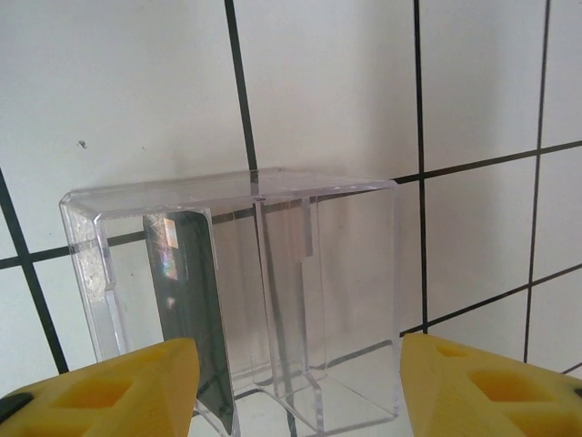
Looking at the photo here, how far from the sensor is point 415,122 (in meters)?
0.200

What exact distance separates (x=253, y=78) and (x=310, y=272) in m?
0.102

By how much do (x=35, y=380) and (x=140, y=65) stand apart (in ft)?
0.465

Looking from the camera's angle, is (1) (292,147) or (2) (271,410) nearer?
(1) (292,147)

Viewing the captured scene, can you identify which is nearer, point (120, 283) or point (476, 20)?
point (120, 283)

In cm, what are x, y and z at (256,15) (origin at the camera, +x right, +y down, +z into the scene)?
(-1.5, -9.1, 15.8)

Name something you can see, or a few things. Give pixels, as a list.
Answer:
- clear tray [236, 186]

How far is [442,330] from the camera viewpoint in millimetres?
244

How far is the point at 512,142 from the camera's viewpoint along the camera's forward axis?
9.14 inches

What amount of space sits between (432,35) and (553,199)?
0.514 feet

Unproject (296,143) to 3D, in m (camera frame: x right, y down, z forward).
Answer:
(0.003, -0.039, 0.177)

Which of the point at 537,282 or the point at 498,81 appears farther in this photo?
the point at 537,282

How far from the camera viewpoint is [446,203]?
0.222 m

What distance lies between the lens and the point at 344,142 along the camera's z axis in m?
0.186

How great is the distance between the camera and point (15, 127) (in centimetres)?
13.4

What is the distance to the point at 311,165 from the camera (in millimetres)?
182

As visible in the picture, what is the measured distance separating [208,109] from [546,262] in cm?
26.9

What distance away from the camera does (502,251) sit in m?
0.250
